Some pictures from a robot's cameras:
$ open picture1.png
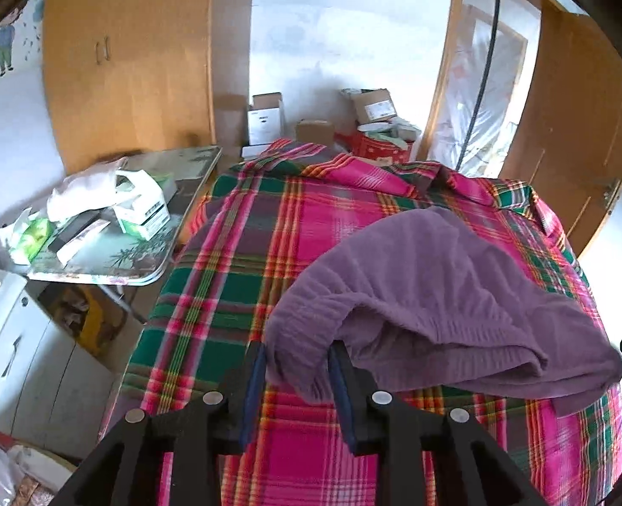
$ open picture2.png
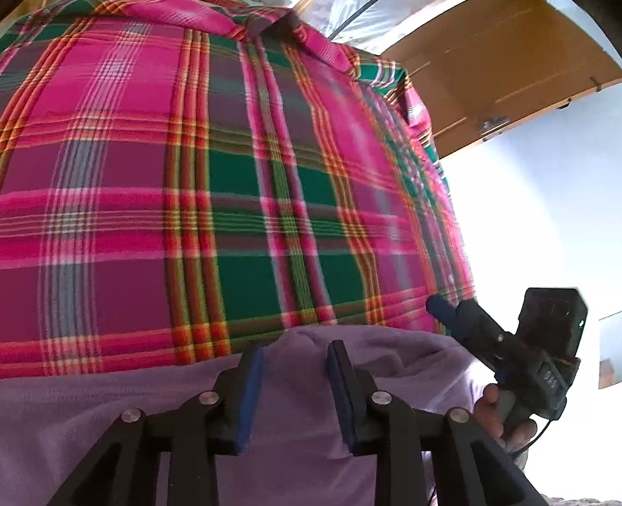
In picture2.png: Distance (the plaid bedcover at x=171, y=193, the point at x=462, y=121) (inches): 54.5
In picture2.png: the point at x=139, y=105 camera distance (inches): 5.2
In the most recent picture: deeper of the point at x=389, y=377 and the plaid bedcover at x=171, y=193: point at x=389, y=377
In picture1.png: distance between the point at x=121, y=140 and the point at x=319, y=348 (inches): 41.6
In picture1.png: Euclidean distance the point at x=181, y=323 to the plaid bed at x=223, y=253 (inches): 3.6
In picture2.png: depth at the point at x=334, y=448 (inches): 4.7
